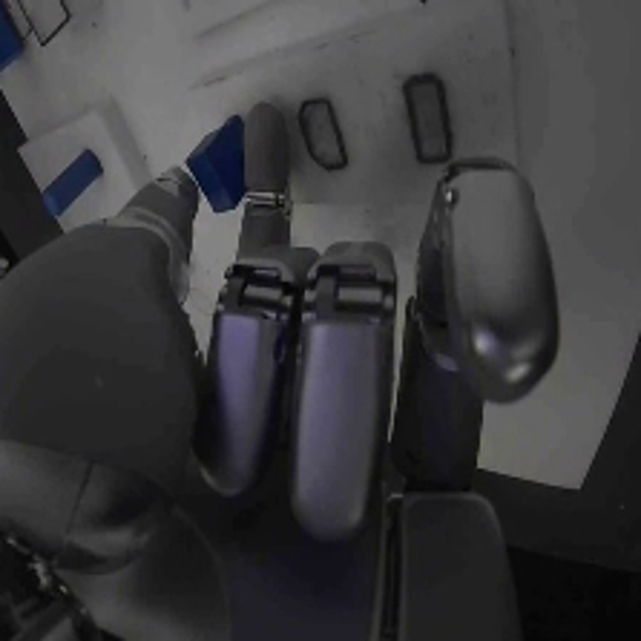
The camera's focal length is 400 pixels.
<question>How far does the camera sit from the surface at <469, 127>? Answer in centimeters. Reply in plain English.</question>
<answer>10.6 cm from the camera.</answer>
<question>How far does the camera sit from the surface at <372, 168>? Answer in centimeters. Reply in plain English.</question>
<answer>That's 12.8 cm.</answer>
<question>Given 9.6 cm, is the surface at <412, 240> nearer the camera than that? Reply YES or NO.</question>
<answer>NO.</answer>
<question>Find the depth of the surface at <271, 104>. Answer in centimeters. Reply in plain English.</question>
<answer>It's roughly 12.5 cm from the lens.</answer>
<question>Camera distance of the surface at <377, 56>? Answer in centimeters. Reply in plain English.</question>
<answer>Maybe 10.3 cm.</answer>
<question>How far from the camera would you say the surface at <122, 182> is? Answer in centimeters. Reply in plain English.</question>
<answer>It's roughly 19.2 cm from the lens.</answer>
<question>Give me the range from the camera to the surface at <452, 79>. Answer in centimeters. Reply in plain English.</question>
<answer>Roughly 9.9 cm.</answer>
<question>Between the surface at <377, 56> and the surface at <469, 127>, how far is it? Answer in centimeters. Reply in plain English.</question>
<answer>Close to 3.1 cm.</answer>
